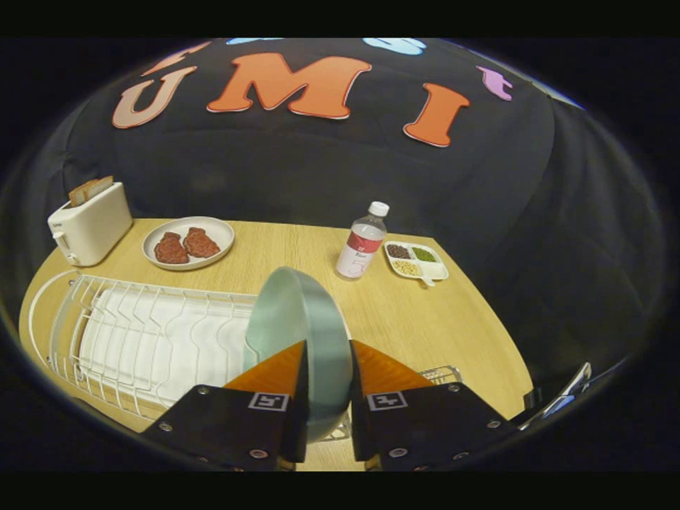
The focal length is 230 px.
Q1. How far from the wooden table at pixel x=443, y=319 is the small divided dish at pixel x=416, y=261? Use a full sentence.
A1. distance from the small divided dish at pixel x=416, y=261 to the wooden table at pixel x=443, y=319 is roughly 185 millimeters

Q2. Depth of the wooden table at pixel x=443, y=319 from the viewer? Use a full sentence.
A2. Looking through the camera, the wooden table at pixel x=443, y=319 is about 420 millimeters away.

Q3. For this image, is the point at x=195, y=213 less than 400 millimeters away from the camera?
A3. No

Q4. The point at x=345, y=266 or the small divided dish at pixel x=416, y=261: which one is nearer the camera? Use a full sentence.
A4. Of the point at x=345, y=266 and the small divided dish at pixel x=416, y=261, the camera is closer to the point at x=345, y=266.

